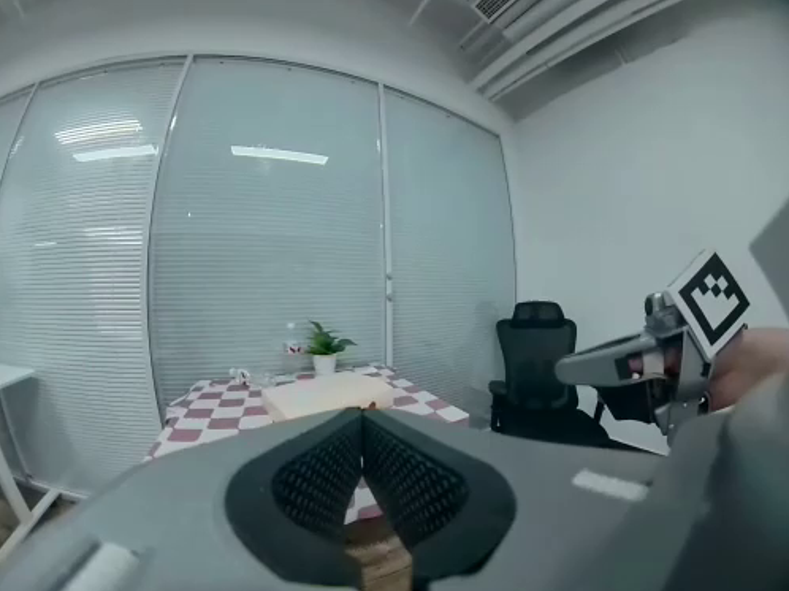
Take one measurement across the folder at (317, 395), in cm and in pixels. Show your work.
Real span: about 36.8 cm
Endpoints: (263, 402), (391, 386)
Span in pixels = sqrt((391 - 263)^2 + (402 - 386)^2) = 129 px
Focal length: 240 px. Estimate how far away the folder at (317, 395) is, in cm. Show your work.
Depth = focal length * real span / span in pixels = 240 * 36.8 / 129 = 68.5 cm
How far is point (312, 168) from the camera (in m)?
1.064
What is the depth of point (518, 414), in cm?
110.7
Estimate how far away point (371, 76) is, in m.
1.159
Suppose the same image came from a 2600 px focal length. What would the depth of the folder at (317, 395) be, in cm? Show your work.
Depth = focal length * real span / span in pixels = 2600 * 36.8 / 129 = 741.7 cm
